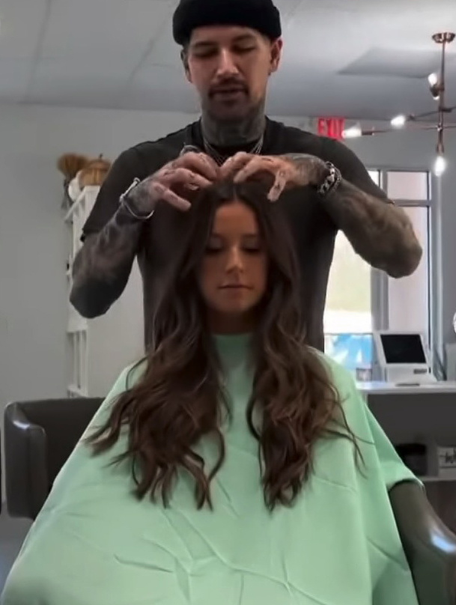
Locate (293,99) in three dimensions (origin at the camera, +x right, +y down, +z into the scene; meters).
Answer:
(0.40, -1.23, 5.10)

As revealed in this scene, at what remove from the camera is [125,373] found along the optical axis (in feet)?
4.50

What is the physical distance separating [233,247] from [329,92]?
3.89m

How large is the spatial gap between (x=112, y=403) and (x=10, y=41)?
3.17 m

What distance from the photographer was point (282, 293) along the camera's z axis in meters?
1.34

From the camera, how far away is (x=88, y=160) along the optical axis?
16.3 feet

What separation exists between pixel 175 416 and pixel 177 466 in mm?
81

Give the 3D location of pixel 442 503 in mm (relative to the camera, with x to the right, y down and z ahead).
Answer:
(1114, 1042, 4367)

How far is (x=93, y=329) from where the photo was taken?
4215 mm

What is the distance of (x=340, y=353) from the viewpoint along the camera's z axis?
18.5ft

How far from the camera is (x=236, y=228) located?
128cm

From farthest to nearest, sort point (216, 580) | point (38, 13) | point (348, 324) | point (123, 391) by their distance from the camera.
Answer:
point (348, 324), point (38, 13), point (123, 391), point (216, 580)

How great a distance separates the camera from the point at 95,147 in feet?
17.2

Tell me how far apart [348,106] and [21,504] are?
12.8ft

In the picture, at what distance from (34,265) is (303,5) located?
2408mm

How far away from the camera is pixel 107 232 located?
1.41 metres

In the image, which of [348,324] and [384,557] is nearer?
[384,557]

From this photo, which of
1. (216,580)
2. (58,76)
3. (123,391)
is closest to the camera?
(216,580)

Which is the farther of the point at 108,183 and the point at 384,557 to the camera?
the point at 108,183

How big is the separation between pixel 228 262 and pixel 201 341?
5.6 inches

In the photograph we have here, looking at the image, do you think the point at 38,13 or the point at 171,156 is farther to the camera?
the point at 38,13

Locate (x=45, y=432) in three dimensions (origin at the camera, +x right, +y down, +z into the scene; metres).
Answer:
(-0.47, 0.33, 2.16)

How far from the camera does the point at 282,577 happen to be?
1.10 meters
